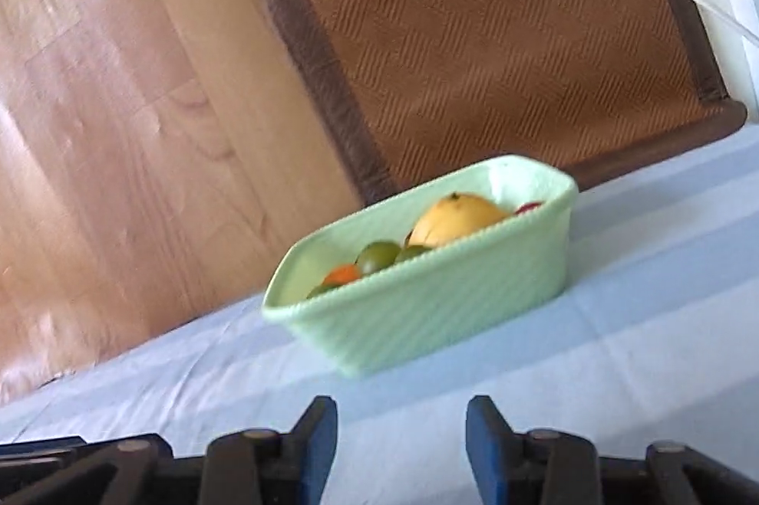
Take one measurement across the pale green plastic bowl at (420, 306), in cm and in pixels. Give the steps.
Physical size ≈ 15.0 cm
Opposite edges: (287, 328), (573, 206)
Apparent size = √((573 − 287)² + (328 − 206)²) = 311 px
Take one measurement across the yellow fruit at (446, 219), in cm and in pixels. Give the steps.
Physical size ≈ 4.8 cm
Opposite edges: (408, 236), (491, 201)
Apparent size = √((491 − 408)² + (236 − 201)²) = 90 px
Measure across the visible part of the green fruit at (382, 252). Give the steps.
Physical size ≈ 2.4 cm
Opposite edges: (357, 266), (398, 245)
Apparent size = √((398 − 357)² + (266 − 245)²) = 46 px
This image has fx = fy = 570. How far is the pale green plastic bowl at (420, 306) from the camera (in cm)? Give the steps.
Distance = focal length × physical size / apparent size = 570 × 15.0 / 311 = 27.5 cm
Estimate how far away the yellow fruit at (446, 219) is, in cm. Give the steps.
Distance = focal length × physical size / apparent size = 570 × 4.8 / 90 = 30.4 cm
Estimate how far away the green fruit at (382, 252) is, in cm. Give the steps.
Distance = focal length × physical size / apparent size = 570 × 2.4 / 46 = 29.7 cm
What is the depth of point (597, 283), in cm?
28.4
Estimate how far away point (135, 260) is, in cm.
57.1
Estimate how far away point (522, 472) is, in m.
0.092
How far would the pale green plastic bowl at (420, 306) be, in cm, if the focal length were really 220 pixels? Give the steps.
Distance = focal length × physical size / apparent size = 220 × 15.0 / 311 = 10.6 cm
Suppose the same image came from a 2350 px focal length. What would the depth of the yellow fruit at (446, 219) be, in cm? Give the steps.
Distance = focal length × physical size / apparent size = 2350 × 4.8 / 90 = 125.3 cm
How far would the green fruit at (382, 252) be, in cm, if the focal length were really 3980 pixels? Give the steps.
Distance = focal length × physical size / apparent size = 3980 × 2.4 / 46 = 207.7 cm
